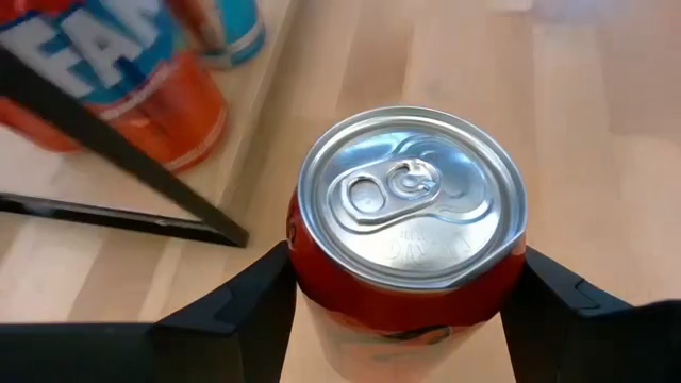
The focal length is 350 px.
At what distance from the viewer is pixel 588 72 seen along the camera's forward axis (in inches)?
9.64

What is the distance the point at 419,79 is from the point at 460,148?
0.618ft

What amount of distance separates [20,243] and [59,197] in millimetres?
83

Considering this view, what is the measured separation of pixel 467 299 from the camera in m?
0.074

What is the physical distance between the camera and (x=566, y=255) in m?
0.196

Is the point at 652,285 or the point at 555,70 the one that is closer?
the point at 652,285

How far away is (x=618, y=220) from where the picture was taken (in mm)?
200

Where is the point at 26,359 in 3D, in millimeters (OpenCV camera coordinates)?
(-34, 18, 37)

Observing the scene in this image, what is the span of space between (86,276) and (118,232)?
0.109 ft

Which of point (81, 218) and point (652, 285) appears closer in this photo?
point (652, 285)

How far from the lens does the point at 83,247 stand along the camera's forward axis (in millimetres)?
236

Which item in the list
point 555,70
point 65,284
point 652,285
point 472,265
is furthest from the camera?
point 555,70

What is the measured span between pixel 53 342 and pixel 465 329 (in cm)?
7.4

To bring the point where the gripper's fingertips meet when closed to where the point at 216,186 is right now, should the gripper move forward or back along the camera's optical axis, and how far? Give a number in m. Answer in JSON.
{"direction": "forward", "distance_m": 0.077}

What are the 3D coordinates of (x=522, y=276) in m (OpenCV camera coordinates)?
(0.043, 0.019, 0.081)

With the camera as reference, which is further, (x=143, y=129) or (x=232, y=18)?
(x=232, y=18)

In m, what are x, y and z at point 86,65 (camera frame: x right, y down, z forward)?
(-0.091, -0.046, 0.121)

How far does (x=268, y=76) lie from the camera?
223 millimetres

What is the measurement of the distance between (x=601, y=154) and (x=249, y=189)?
0.232m

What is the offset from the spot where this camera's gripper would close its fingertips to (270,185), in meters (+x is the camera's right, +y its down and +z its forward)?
(-0.060, -0.026, 0.128)

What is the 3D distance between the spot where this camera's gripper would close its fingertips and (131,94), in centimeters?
11.6

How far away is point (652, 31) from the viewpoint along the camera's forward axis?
0.828 feet

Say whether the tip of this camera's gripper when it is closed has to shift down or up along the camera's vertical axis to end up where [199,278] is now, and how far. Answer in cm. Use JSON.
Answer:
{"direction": "down", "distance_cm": 3.3}

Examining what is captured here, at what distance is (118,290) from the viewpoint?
22.0cm

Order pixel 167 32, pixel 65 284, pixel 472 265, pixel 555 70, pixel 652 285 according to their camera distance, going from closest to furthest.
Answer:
pixel 472 265 < pixel 167 32 < pixel 652 285 < pixel 65 284 < pixel 555 70

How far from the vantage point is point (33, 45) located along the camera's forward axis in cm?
11.0
